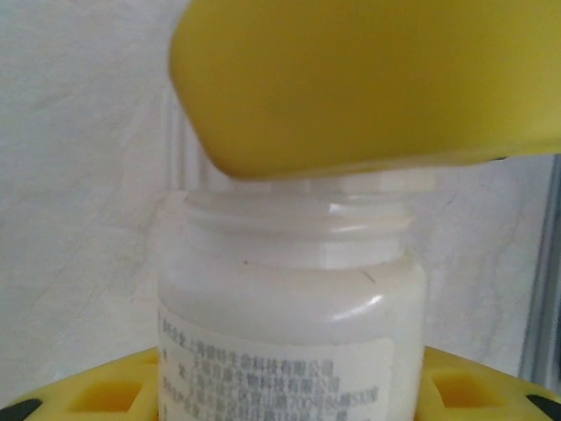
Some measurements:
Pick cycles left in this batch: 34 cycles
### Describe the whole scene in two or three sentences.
A white bottle with a printed Chinese label stands in the middle of a slightly blurry view. A large yellow part covers the top of the frame, and more yellow parts show at the bottom left and right. Behind it is a pale, faintly marbled surface.

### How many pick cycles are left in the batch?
34 cycles

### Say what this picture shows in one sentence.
A close-up of a white plastic bottle with a label in Chinese, with yellow gripper parts above it and at the lower edges.

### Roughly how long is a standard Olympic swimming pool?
A standard Olympic swimming pool is 50 metres long.

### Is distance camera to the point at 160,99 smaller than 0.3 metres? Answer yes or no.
No

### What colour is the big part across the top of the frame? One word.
Yellow

